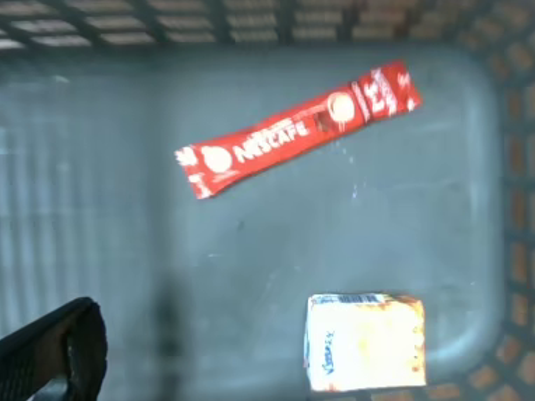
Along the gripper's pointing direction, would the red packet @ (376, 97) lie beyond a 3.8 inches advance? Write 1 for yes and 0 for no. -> 1
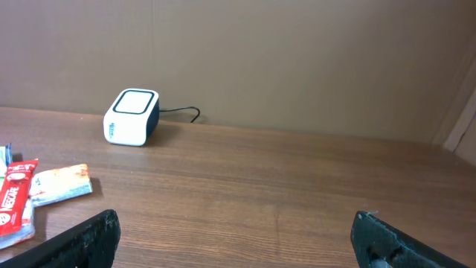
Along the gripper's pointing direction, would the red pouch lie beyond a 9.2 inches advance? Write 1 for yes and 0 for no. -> 0
